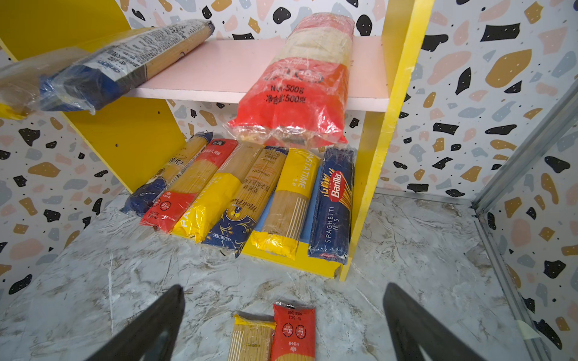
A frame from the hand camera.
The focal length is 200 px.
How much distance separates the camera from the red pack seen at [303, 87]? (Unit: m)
Close to 0.135 m.

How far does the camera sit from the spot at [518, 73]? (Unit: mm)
It's roughly 389 mm from the lens.

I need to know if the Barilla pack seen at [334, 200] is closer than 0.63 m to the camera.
yes

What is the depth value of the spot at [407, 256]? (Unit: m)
I'd estimate 0.490 m.

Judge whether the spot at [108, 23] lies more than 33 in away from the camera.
no

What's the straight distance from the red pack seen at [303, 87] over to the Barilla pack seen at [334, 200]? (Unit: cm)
About 28.0 cm.

